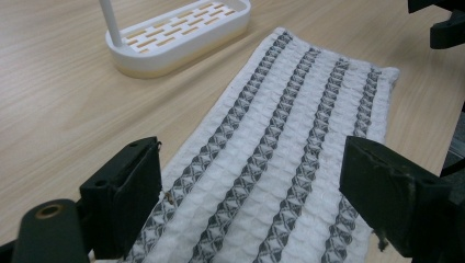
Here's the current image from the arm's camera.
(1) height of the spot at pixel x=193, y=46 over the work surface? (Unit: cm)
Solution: 1.7 cm
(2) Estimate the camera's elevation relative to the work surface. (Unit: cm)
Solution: 15.8 cm
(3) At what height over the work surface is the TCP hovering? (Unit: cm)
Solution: 6.3 cm
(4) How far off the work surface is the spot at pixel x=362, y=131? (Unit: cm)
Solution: 0.0 cm
